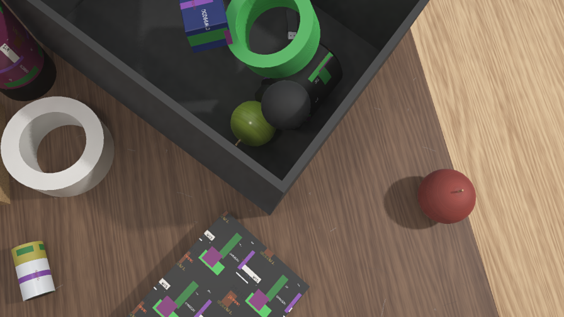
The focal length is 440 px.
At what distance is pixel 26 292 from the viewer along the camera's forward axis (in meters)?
0.490

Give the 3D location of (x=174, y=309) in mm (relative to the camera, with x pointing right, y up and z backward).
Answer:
(-124, -173, -504)

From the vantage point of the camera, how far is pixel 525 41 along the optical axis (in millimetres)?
1437

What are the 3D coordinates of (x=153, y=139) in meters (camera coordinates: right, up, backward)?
(-0.171, 0.025, -0.581)

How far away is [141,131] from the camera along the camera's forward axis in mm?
582

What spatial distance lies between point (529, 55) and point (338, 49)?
1081 mm

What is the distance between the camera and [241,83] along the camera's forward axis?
61.1 centimetres

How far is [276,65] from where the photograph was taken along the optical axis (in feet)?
1.602

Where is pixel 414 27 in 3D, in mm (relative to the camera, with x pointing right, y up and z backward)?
(425, 419, -1407)

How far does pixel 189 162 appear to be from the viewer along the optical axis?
579 mm

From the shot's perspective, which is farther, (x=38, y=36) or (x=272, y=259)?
(x=38, y=36)

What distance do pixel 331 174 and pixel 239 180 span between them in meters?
0.147

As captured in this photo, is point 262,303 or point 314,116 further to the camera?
point 314,116

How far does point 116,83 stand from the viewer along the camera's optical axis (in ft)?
1.619

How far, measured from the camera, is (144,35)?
0.614 metres

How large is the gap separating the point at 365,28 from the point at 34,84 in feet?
1.463

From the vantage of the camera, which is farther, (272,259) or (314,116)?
(314,116)

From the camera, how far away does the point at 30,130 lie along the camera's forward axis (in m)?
0.533

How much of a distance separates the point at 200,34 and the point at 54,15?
0.463ft

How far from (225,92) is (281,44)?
11.1 cm

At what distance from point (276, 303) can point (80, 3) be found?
488mm
